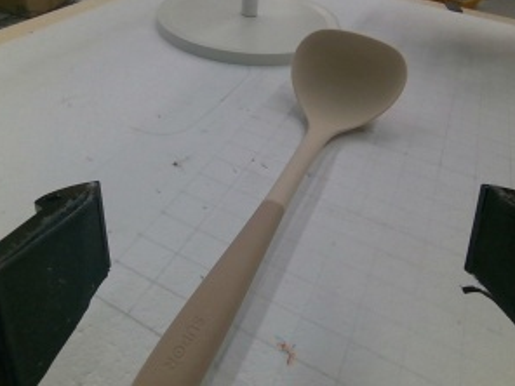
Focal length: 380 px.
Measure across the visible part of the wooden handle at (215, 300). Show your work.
Actual size ≈ 2.1 cm
Opposite edges: (198, 289), (236, 314)
Apparent size = √((236 − 198)² + (314 − 289)²) = 45 px
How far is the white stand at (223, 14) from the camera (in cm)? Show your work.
Actual size ≈ 20.9 cm
Opposite edges: (157, 11), (336, 21)
Apparent size = √((336 − 157)² + (21 − 11)²) = 179 px
Depth = focal length × actual size / apparent size = 380 × 20.9 / 179 = 44.4 cm
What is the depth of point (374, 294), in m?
0.191
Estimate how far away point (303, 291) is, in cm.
19.0
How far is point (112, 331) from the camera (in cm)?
16.8
